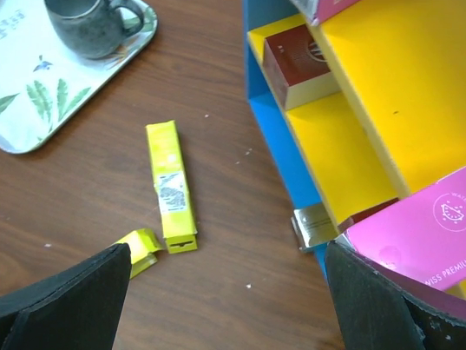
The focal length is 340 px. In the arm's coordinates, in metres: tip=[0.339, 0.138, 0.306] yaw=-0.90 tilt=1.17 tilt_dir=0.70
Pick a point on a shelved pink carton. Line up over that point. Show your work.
Shelved pink carton: pixel (318, 7)
Where the gripper would land: (244, 288)
Gap right in the picture ≈ 0.049 m
Gap up in the picture ≈ 0.130 m
Picture right, in the arm's axes = (cos(yaw), sin(yaw)) = (cos(-0.90), sin(-0.90)) = (0.622, -0.783)
Picture up, in the arm's axes = (-sin(yaw), cos(yaw)) = (0.783, 0.622)
Move = gap right * picture right + gap up * picture up = 0.049 * (0.622, -0.783) + 0.130 * (0.783, 0.622) = (0.132, 0.042) m
New position = tip + move = (0.339, 0.138) + (0.132, 0.042) = (0.471, 0.180) m
Distance to move = sqrt(0.132^2 + 0.042^2) = 0.139 m
Lined up before the move (within 0.02 m)? 0.139 >= 0.02, so no
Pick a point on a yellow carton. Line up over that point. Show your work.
Yellow carton: pixel (167, 168)
Where the gripper would land: (244, 288)
Gap right in the picture ≈ -0.096 m
Gap up in the picture ≈ 0.150 m
Picture right, in the arm's axes = (cos(yaw), sin(yaw)) = (cos(-0.90), sin(-0.90)) = (0.622, -0.783)
Picture up, in the arm's axes = (-sin(yaw), cos(yaw)) = (0.783, 0.622)
Move = gap right * picture right + gap up * picture up = -0.096 * (0.622, -0.783) + 0.150 * (0.783, 0.622) = (0.058, 0.168) m
New position = tip + move = (0.339, 0.138) + (0.058, 0.168) = (0.397, 0.306) m
Distance to move = sqrt(0.058^2 + 0.168^2) = 0.178 m
Lined up before the move (within 0.02 m)? 0.178 >= 0.02, so no
